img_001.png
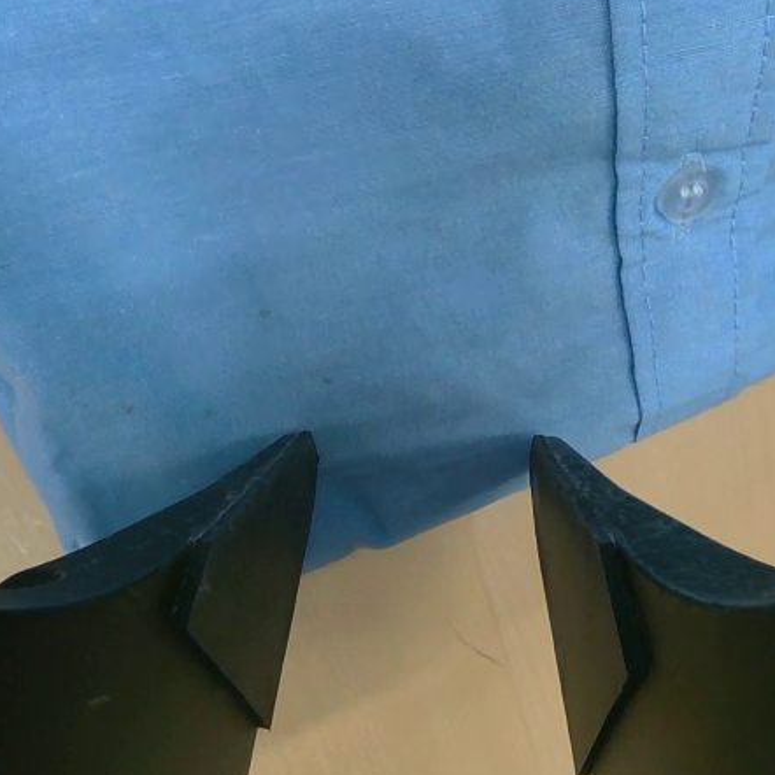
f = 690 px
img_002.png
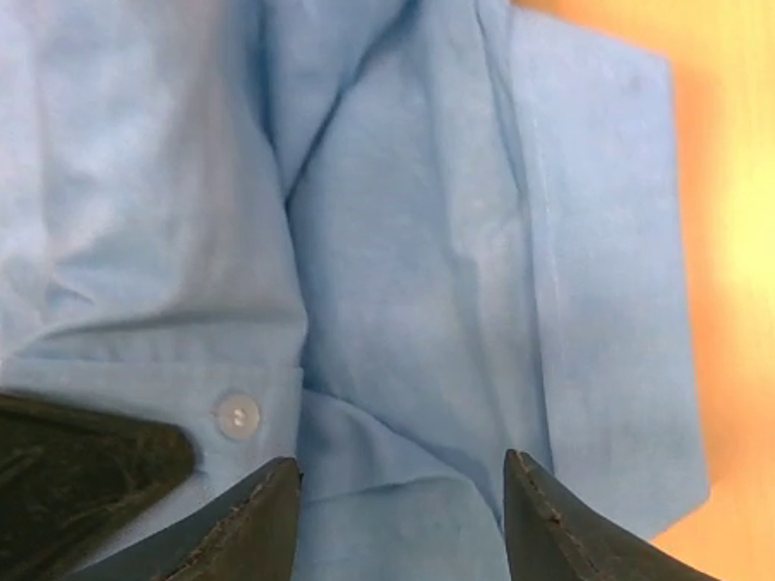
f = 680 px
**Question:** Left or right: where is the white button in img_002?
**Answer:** Left

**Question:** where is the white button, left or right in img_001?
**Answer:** Right

